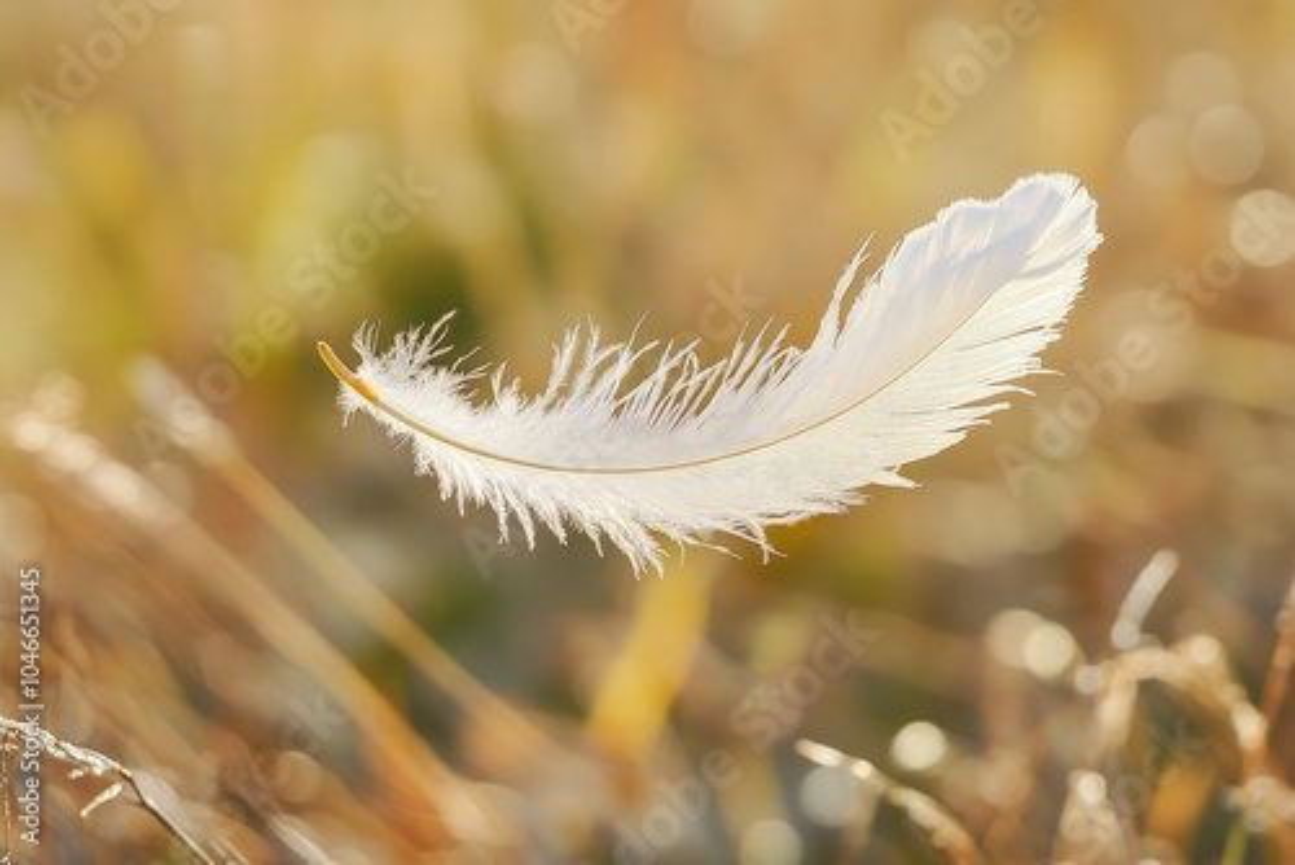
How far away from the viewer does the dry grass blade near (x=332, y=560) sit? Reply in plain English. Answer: About 13.8 in.
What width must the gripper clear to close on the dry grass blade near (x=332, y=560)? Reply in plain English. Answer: Probably around 0.2 in.
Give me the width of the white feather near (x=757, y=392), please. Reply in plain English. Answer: roughly 0.9 in
